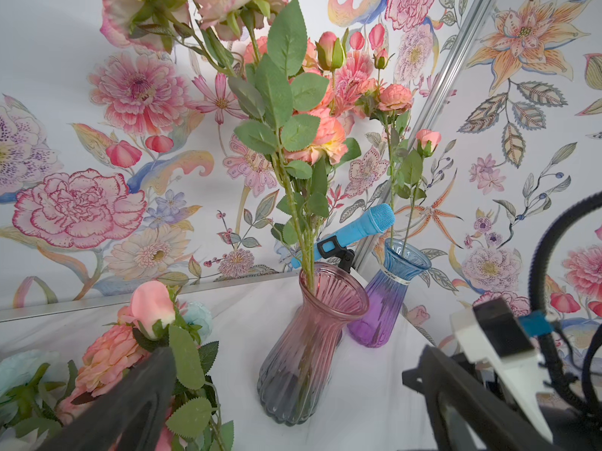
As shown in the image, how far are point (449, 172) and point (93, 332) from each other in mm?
858

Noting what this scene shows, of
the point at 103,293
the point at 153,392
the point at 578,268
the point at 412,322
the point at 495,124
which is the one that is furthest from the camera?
the point at 412,322

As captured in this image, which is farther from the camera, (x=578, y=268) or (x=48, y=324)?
(x=578, y=268)

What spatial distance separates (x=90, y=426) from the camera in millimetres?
61

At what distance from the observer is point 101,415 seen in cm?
6.4

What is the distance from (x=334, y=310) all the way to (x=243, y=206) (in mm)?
330

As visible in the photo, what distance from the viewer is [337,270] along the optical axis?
0.38m

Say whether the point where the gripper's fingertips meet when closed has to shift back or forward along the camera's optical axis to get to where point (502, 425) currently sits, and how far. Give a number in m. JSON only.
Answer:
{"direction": "back", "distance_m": 0.035}

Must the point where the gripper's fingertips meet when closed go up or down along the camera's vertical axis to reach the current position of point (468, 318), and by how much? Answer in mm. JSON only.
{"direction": "down", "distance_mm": 23}

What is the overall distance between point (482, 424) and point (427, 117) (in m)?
0.82

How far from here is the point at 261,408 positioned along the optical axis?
386mm

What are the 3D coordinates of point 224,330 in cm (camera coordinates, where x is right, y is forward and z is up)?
(-14.5, 48.2, -18.5)

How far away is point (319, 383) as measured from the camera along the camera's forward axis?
1.194 feet

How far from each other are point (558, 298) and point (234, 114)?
0.75 metres

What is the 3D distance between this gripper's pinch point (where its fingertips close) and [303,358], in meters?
0.28

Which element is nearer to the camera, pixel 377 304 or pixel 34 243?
pixel 34 243

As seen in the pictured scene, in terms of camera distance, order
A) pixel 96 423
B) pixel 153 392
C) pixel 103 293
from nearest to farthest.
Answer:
pixel 96 423 < pixel 153 392 < pixel 103 293

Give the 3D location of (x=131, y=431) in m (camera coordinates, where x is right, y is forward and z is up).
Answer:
(-0.053, 0.080, -0.060)

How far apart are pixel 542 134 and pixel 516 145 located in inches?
1.87

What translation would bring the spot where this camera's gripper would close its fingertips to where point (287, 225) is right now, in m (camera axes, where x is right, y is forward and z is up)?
(-0.016, 0.209, 0.049)

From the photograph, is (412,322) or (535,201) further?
(412,322)

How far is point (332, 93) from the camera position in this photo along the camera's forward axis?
0.891 ft

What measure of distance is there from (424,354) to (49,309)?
0.57m

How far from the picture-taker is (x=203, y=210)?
50.0 centimetres

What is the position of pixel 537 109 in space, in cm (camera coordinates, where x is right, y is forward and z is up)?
(53.6, 57.3, 24.7)

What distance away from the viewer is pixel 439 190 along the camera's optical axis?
735 mm

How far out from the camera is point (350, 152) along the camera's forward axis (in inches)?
12.12
